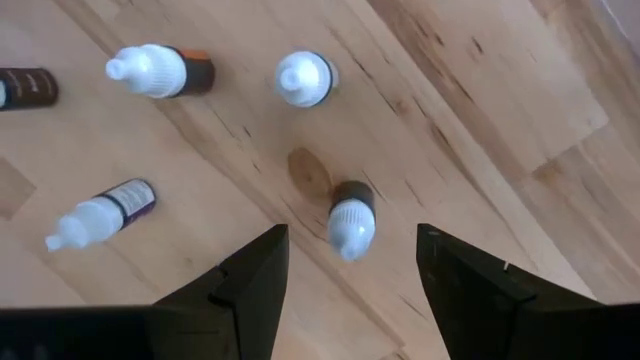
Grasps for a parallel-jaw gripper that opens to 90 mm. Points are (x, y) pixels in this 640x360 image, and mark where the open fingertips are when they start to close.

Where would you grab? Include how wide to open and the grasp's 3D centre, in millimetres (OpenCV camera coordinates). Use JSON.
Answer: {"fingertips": [[306, 203], [398, 210]], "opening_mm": 38, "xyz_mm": [11, 11, 135]}

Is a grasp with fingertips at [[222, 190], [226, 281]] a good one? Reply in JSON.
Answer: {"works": false, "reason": "misses"}

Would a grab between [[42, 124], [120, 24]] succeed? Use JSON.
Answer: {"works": false, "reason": "misses"}

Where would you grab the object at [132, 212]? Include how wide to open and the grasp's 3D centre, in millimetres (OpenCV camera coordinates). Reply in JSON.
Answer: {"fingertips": [[60, 177], [174, 237]], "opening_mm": 57, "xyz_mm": [-93, 12, 143]}

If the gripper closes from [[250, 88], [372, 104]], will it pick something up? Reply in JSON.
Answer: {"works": true}

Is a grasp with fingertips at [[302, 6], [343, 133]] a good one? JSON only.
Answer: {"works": true}

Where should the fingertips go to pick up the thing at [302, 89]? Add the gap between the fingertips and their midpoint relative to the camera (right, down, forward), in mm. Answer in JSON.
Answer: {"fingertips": [[310, 20], [313, 130]], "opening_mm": 38, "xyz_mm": [-5, -37, 117]}

